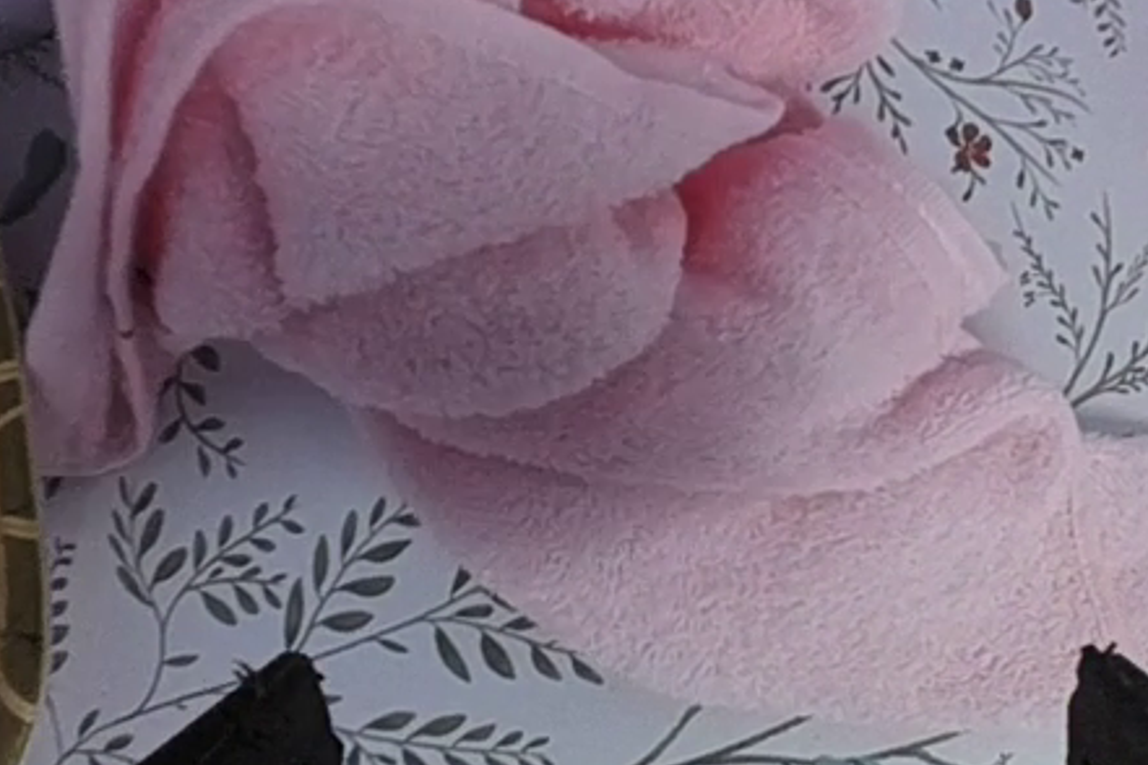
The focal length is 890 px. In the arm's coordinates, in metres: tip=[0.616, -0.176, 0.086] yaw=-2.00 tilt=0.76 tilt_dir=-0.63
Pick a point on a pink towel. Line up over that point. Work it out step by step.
Pink towel: pixel (449, 16)
Where the gripper would land: (638, 649)
Error right in the picture ≈ -0.035 m
Error up in the picture ≈ 0.088 m
Picture right, in the arm's axes = (cos(yaw), sin(yaw)) = (cos(-2.00), sin(-2.00)) = (-0.416, -0.909)
Picture up, in the arm's axes = (-sin(yaw), cos(yaw)) = (0.909, -0.416)
Move = error right × picture right + error up × picture up = -0.035 × (-0.416, -0.909) + 0.088 × (0.909, -0.416) = (0.095, -0.005) m
Goal = tip + move = (0.616, -0.176) + (0.095, -0.005) = (0.711, -0.181) m
Length of the move = √(0.095² + (-0.005)²) = 0.095 m
Already lined up (within 0.02 m)? 0.095 ≥ 0.02, so no
